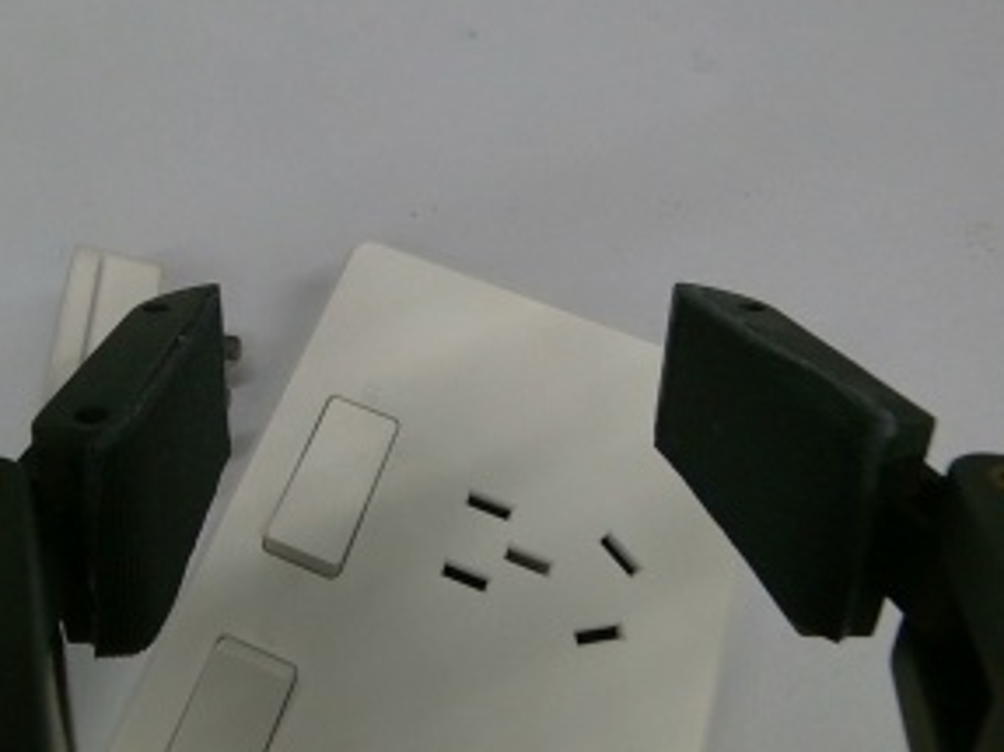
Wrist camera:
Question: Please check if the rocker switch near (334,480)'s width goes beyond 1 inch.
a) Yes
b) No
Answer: b) No

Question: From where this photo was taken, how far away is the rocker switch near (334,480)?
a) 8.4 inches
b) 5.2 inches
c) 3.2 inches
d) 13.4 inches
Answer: b) 5.2 inches

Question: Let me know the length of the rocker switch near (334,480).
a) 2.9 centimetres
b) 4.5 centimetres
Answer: a) 2.9 centimetres

